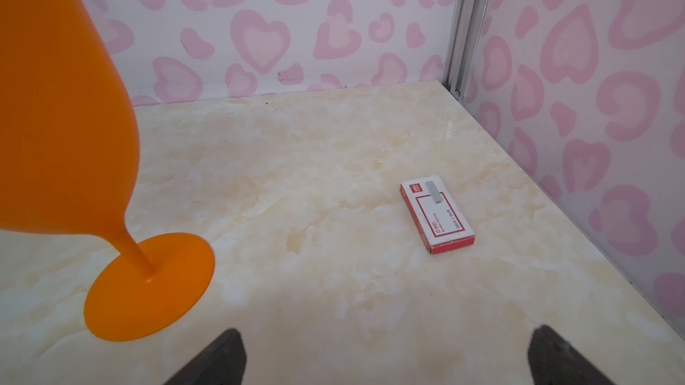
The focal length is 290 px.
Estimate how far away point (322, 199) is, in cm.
26.7
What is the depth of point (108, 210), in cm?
14.3
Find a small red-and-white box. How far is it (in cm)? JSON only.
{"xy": [443, 228], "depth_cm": 23.7}
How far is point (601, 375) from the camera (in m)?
0.072
